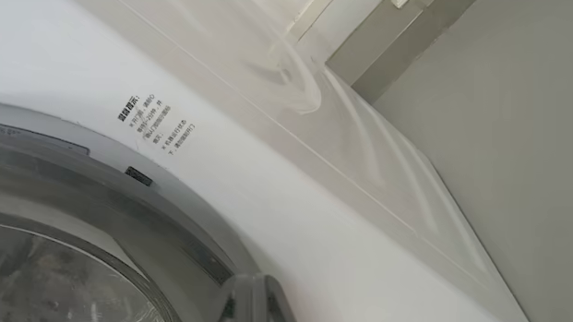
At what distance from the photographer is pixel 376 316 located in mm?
392

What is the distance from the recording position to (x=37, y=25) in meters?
0.263

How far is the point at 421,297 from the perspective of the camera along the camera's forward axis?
0.382 meters

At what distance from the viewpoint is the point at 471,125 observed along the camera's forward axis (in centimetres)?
76.5

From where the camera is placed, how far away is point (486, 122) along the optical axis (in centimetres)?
73.8

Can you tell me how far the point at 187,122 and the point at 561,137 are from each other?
0.521 metres

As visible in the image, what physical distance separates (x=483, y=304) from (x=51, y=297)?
406 millimetres

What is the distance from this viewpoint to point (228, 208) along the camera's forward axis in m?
0.330

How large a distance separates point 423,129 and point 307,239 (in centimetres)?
55.6

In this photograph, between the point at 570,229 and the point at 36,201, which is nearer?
the point at 36,201

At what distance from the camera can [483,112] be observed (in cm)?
76.0

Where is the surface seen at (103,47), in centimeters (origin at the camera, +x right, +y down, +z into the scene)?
(-10.9, -6.8, 27.2)

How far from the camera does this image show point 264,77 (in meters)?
0.414

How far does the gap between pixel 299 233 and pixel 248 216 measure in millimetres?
42

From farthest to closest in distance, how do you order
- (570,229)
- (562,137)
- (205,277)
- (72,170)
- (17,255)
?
1. (562,137)
2. (570,229)
3. (17,255)
4. (205,277)
5. (72,170)

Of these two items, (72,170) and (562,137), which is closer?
(72,170)

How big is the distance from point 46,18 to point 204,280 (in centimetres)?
19.3

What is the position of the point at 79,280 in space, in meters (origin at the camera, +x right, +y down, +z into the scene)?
(-0.195, 0.114, 0.402)

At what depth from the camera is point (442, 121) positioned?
2.676 ft

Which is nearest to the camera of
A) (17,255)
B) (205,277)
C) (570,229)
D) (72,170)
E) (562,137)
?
(72,170)

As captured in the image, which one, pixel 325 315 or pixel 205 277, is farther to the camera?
pixel 325 315

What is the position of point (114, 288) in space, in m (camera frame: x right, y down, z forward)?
(-0.161, 0.122, 0.405)

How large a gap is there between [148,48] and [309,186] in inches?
5.61
